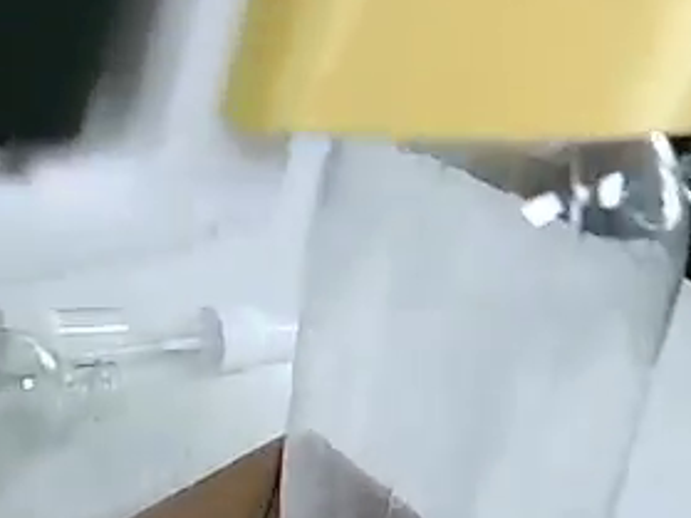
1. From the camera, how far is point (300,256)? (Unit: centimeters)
44.5 cm
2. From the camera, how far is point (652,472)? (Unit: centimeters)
37.6 cm
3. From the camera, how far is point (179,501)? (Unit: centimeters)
27.5 cm
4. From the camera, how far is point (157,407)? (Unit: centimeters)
35.9 cm
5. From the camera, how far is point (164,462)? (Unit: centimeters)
33.9 cm
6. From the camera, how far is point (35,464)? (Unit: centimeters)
33.0 cm
